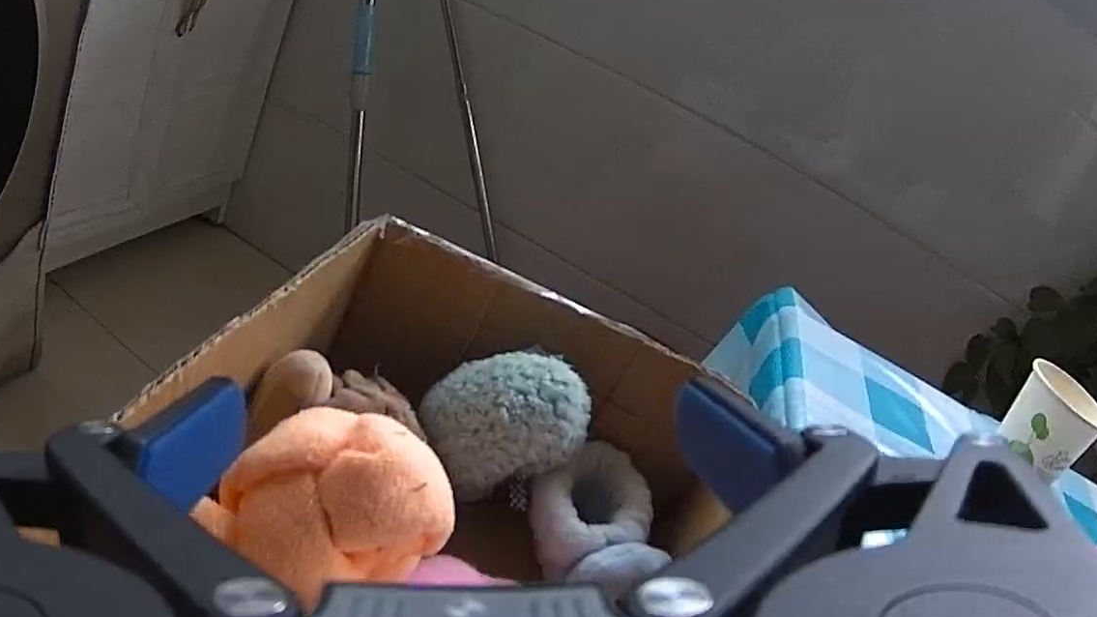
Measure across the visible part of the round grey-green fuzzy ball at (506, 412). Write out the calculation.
Physical size ≈ 5.7 cm
Endpoints: (484, 358), (533, 475)
Size in pixels = sqrt((533 - 484)^2 + (475 - 358)^2) = 127 px
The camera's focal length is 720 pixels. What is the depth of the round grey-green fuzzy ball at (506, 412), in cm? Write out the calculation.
Distance = focal length * physical size / size in pixels = 720 * 5.7 / 127 = 32.3 cm
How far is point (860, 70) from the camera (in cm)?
85.6
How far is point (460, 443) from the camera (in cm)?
29.9
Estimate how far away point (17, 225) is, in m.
0.69
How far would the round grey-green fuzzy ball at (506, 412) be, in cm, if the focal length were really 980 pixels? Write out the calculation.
Distance = focal length * physical size / size in pixels = 980 * 5.7 / 127 = 44.0 cm
